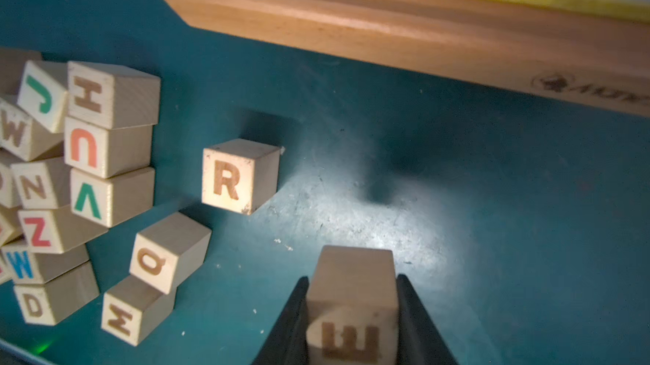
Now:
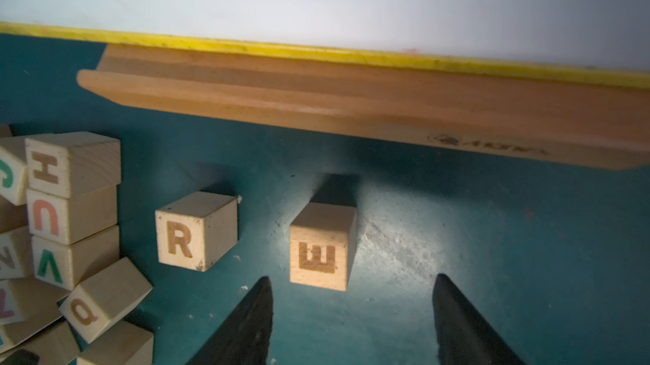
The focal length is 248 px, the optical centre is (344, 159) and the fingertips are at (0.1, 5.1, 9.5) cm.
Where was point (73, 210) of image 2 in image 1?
[112, 143]
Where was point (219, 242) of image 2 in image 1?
[263, 189]
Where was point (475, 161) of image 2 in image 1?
[539, 130]
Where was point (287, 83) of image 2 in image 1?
[390, 6]
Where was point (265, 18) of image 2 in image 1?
out of view
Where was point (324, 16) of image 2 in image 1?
out of view
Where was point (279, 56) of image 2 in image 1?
out of view
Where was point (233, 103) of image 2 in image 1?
[331, 22]
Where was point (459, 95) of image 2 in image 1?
[579, 33]
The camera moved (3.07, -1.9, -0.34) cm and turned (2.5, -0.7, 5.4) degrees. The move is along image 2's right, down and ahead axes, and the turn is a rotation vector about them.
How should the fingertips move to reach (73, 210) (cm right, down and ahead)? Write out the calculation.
Match in image 1: (112, 143)
Lens distortion: small
With the camera's turn undone = (112, 143) rotated by (-2.5, 0.7, -5.4) degrees = (118, 175)
Shift in x = 118 - 73 = 45 px
Pixels from centre = 118 - 344 = -226 px
Depth = (focal length × move right - pixels from centre × move ahead) / shift = (248 × 3.07 - (-226) × (-0.34)) / 45 = (761.36 - 76.84) / 45 = 684.52 / 45 = 15.2 cm
Right of the camera ≈ -16.7 cm
Down from the camera ≈ 3.0 cm
Offset = (right, down, depth) - fingertips = (-16.7, 3.0, 15.2) - (0.1, 5.1, 9.5) = (-16.8, -2.1, 5.7) cm
Between the fingers? no
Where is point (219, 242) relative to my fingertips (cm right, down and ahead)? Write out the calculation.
Match in image 1: (263, 189)
Lens distortion: small
With the camera's turn undone = (263, 189) rotated by (-2.5, 0.7, -5.4) degrees = (269, 207)
Shift in x = 269 - 219 = 50 px
Pixels from centre = 269 - 344 = -75 px
Depth = (focal length × move right - pixels from centre × move ahead) / shift = (248 × 3.07 - (-75) × (-0.34)) / 50 = (761.36 - 25.5) / 50 = 735.86 / 50 = 14.7 cm
Right of the camera ≈ -7.5 cm
Down from the camera ≈ 4.6 cm
Offset = (right, down, depth) - fingertips = (-7.5, 4.6, 14.7) - (0.1, 5.1, 9.5) = (-7.6, -0.5, 5.2) cm
Between the fingers? no
